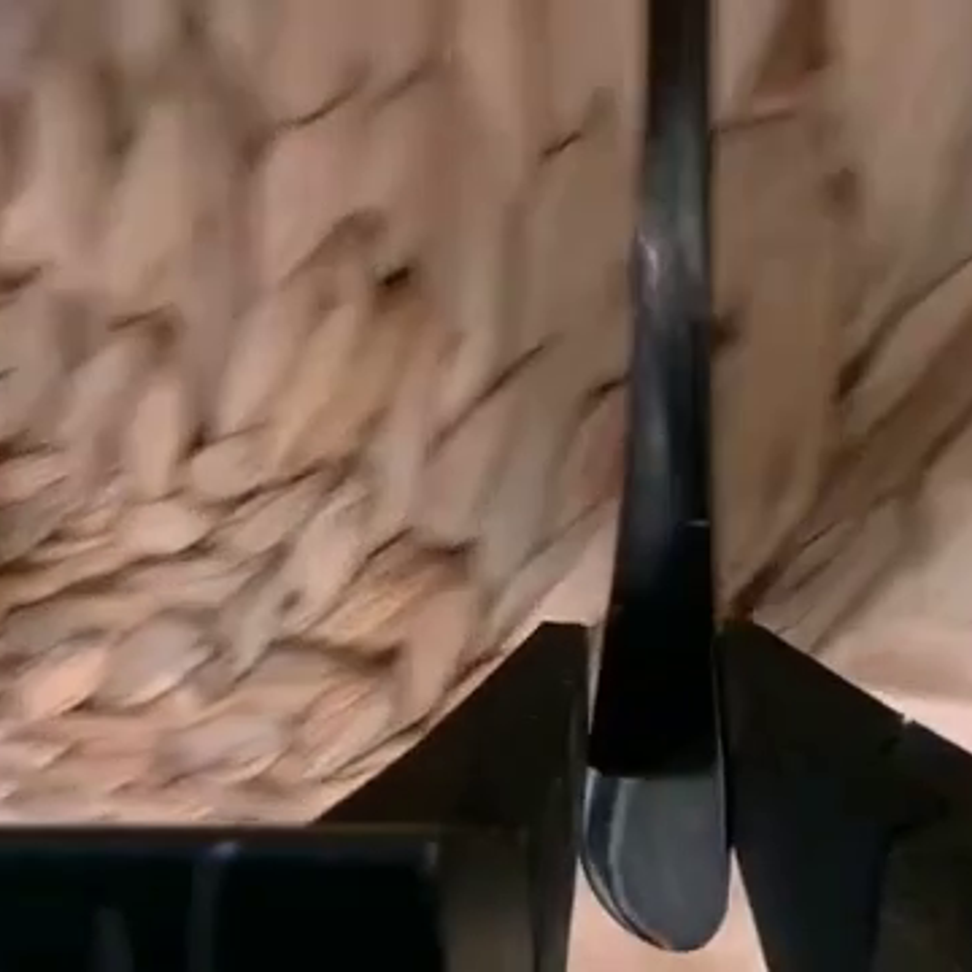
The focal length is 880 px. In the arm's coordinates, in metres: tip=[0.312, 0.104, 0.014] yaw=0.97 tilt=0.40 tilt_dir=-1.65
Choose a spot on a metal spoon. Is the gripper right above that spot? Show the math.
Metal spoon: at (660, 406)
Where the gripper would land: (655, 641)
Error right in the picture ≈ -0.002 m
Error up in the picture ≈ 0.030 m
Picture right, in the arm's axes = (cos(yaw), sin(yaw)) = (cos(0.97), sin(0.97)) = (0.565, 0.825)
Picture up, in the arm's axes = (-sin(yaw), cos(yaw)) = (-0.825, 0.565)
Move = error right × picture right + error up × picture up = -0.002 × (0.565, 0.825) + 0.030 × (-0.825, 0.565) = (-0.026, 0.015) m
Goal = tip + move = (0.312, 0.104) + (-0.026, 0.015) = (0.286, 0.119) m
Length of the move = √((-0.026)² + 0.015²) = 0.030 m
Lined up (within 0.02 m)? 0.030 ≥ 0.02, so no
